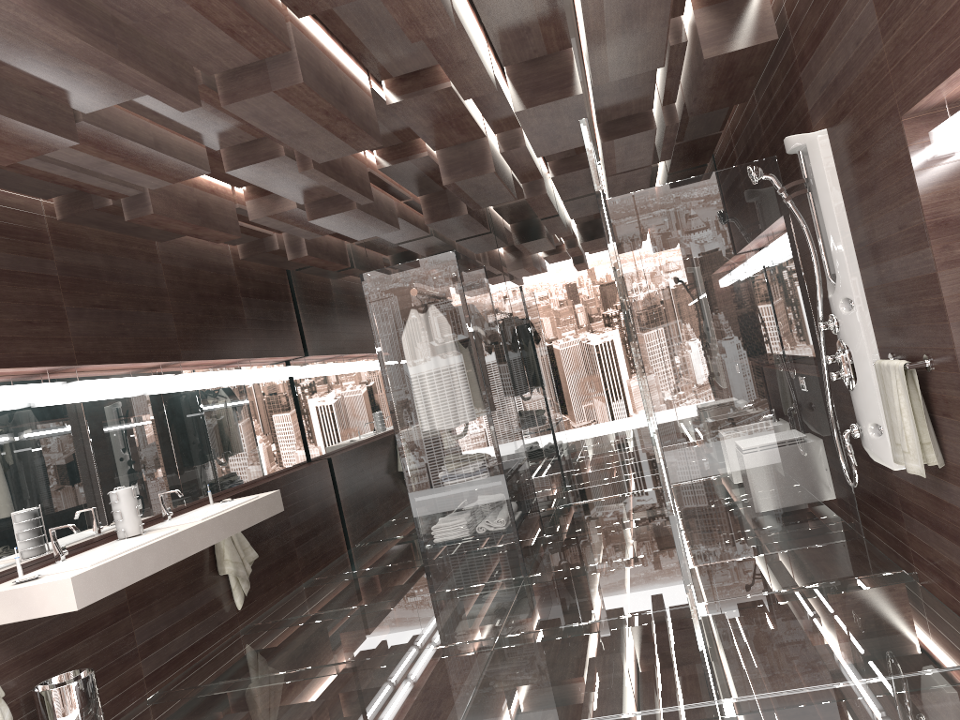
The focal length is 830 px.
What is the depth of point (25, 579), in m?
3.389
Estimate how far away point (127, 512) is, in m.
4.189
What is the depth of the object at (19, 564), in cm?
355.7
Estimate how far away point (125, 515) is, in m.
4.189
